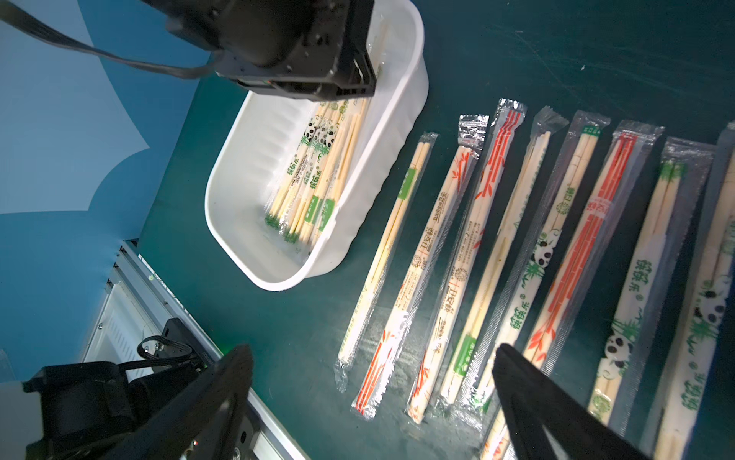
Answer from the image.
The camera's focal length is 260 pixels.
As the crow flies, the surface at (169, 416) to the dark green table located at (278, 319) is 23 centimetres.
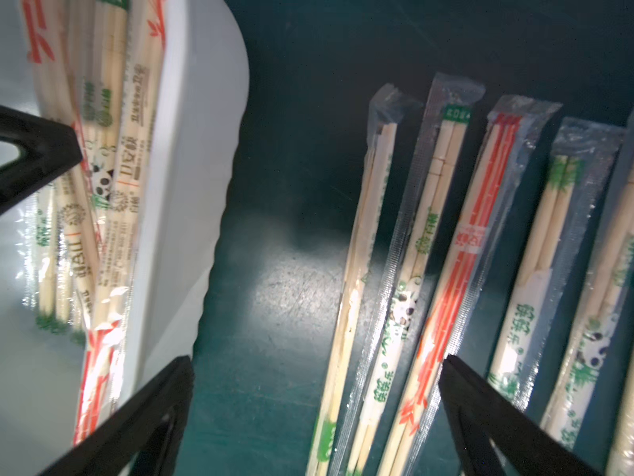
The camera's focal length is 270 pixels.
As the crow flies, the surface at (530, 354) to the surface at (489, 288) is 4 centimetres.
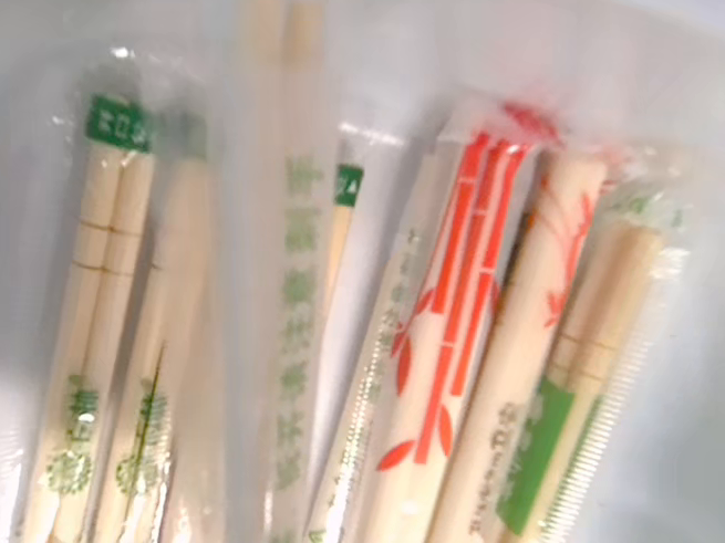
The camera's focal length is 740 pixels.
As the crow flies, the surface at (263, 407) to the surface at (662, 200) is 8 centimetres.
